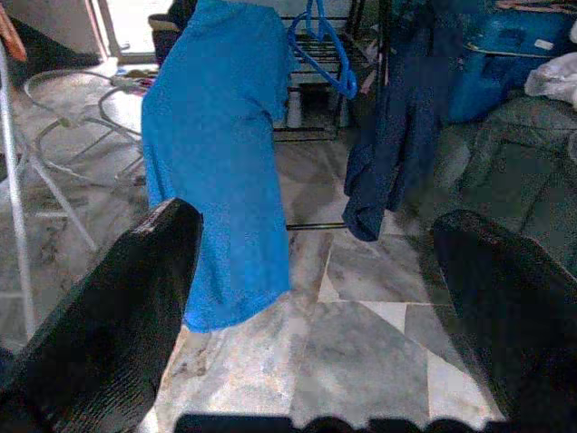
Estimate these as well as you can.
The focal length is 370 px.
Depth comparison of pixel 374,354 and pixel 442,201: the farther is pixel 442,201.
The Euclidean distance from pixel 442,201 to pixel 33,155 measures 106.6 cm.
From where the picture was taken, pixel 33,155 is about 86.7 cm away.
Given pixel 259,124 and pixel 202,406, the farther one from the lens is pixel 202,406.
